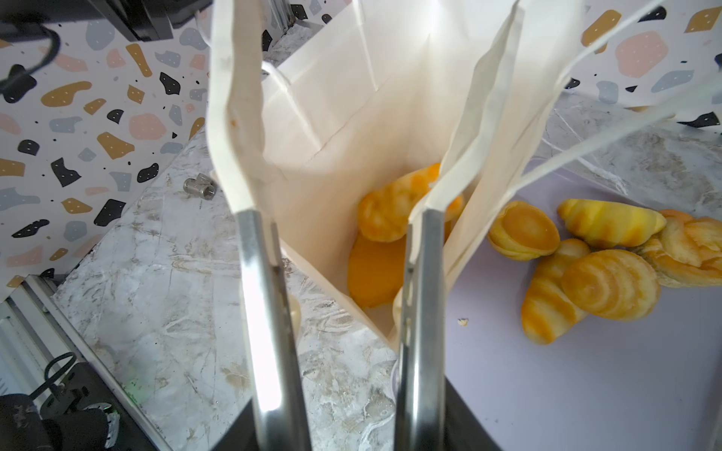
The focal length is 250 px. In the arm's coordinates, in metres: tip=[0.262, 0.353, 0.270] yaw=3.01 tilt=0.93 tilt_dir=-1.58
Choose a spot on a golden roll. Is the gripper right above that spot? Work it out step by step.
Golden roll: at (610, 284)
Where the gripper would land: (387, 358)
Gap right in the picture ~ 0.219 m
Gap up in the picture ~ 0.059 m
Picture right, in the arm's axes = (cos(yaw), sin(yaw)) = (cos(3.01), sin(3.01)) = (-0.991, 0.131)
Picture up, in the arm's axes = (-sin(yaw), cos(yaw)) = (-0.131, -0.991)
Move = gap right * picture right + gap up * picture up = 0.219 * (-0.991, 0.131) + 0.059 * (-0.131, -0.991) = (-0.225, -0.030) m
New position = tip + move = (0.262, 0.353) + (-0.225, -0.030) = (0.037, 0.323) m
Distance to move = sqrt((-0.225)**2 + (-0.030)**2) = 0.227 m
Lined up (within 0.02 m)? 0.227 >= 0.02, so no
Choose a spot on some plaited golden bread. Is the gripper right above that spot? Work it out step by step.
Plaited golden bread: at (550, 314)
Where the gripper would land: (387, 358)
Gap right in the picture ~ 0.185 m
Gap up in the picture ~ 0.041 m
Picture right, in the arm's axes = (cos(yaw), sin(yaw)) = (cos(3.01), sin(3.01)) = (-0.991, 0.131)
Picture up, in the arm's axes = (-sin(yaw), cos(yaw)) = (-0.131, -0.991)
Move = gap right * picture right + gap up * picture up = 0.185 * (-0.991, 0.131) + 0.041 * (-0.131, -0.991) = (-0.189, -0.016) m
New position = tip + move = (0.262, 0.353) + (-0.189, -0.016) = (0.073, 0.337) m
Distance to move = sqrt((-0.189)**2 + (-0.016)**2) = 0.190 m
Lined up (within 0.02 m)? 0.190 >= 0.02, so no
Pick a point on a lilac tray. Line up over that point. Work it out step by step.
Lilac tray: at (622, 386)
Where the gripper would land: (387, 358)
Gap right in the picture ~ 0.252 m
Gap up in the picture ~ -0.026 m
Picture right, in the arm's axes = (cos(yaw), sin(yaw)) = (cos(3.01), sin(3.01)) = (-0.991, 0.131)
Picture up, in the arm's axes = (-sin(yaw), cos(yaw)) = (-0.131, -0.991)
Move = gap right * picture right + gap up * picture up = 0.252 * (-0.991, 0.131) + (-0.026) * (-0.131, -0.991) = (-0.246, 0.059) m
New position = tip + move = (0.262, 0.353) + (-0.246, 0.059) = (0.016, 0.412) m
Distance to move = sqrt((-0.246)**2 + 0.059**2) = 0.253 m
Lined up before moving (within 0.02 m)? 0.253 >= 0.02, so no
